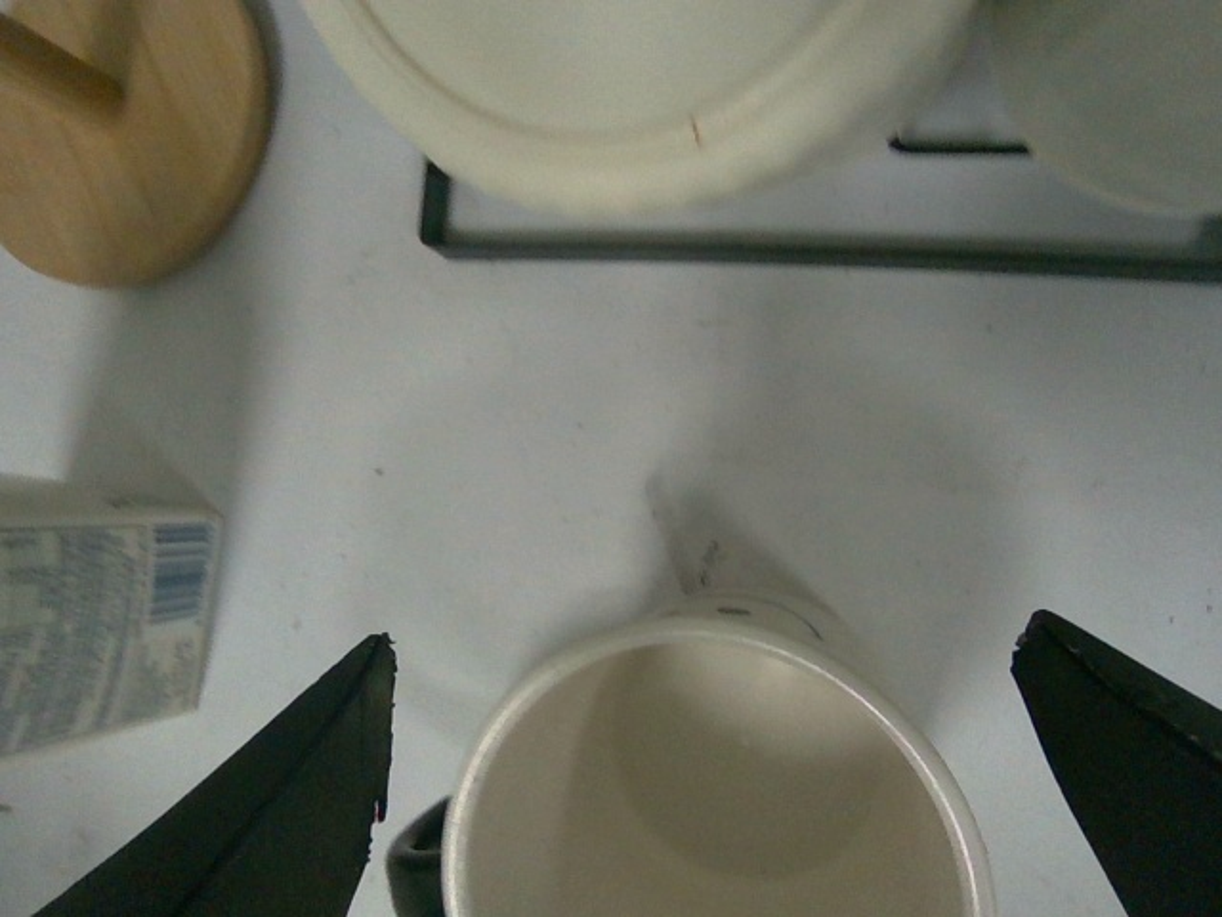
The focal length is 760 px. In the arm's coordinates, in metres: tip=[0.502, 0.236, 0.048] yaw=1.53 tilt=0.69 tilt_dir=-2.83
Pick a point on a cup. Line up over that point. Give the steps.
Cup: pixel (701, 763)
Where the gripper would land: (706, 619)
Gap right in the image ≈ -0.015 m
Gap up in the image ≈ -0.047 m
Image right, in the arm's axes = (cos(yaw), sin(yaw)) = (cos(1.53), sin(1.53)) = (0.041, 0.999)
Image up, in the arm's axes = (-sin(yaw), cos(yaw)) = (-0.999, 0.041)
Move = gap right * image right + gap up * image up = -0.015 * (0.041, 0.999) + (-0.047) * (-0.999, 0.041) = (0.046, -0.017) m
Goal = tip + move = (0.502, 0.236) + (0.046, -0.017) = (0.548, 0.219) m
Length of the move = sqrt(0.046^2 + (-0.017)^2) = 0.049 m
Lined up before the move (within 0.02 m)? 0.049 >= 0.02, so no
